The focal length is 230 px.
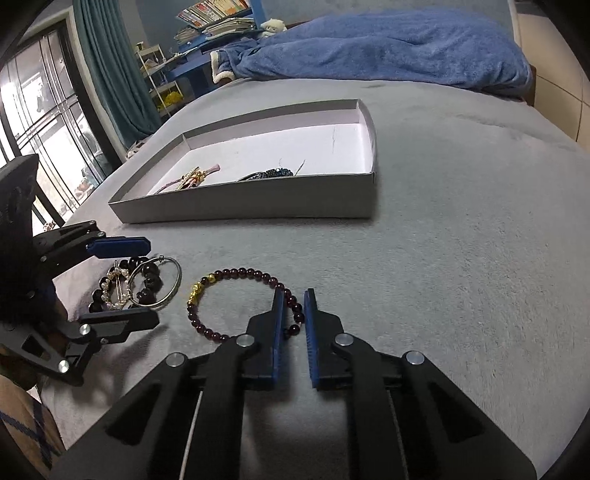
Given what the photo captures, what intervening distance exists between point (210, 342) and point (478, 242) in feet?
0.597

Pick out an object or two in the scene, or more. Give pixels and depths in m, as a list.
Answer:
- grey bed [461,240]: 0.122 m

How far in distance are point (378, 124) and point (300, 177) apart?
211 millimetres

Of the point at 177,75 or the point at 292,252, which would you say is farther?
the point at 177,75

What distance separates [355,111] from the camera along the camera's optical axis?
252 millimetres

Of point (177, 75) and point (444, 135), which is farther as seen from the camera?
point (177, 75)

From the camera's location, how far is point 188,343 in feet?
0.376

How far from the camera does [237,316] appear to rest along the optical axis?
0.123 metres

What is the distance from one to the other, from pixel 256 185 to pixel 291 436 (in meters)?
0.147

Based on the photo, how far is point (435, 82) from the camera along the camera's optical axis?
1.710ft

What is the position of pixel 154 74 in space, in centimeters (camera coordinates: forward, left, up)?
(135.6, 126.5, 154.1)

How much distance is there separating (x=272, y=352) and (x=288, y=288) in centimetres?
5.7

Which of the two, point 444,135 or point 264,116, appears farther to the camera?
point 264,116

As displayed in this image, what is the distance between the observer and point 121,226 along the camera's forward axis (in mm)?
234

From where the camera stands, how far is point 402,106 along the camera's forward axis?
31.9cm

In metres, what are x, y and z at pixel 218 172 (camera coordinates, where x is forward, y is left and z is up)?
(0.250, 0.087, 0.082)

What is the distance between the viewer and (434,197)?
0.154m

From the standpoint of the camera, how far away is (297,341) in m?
0.106
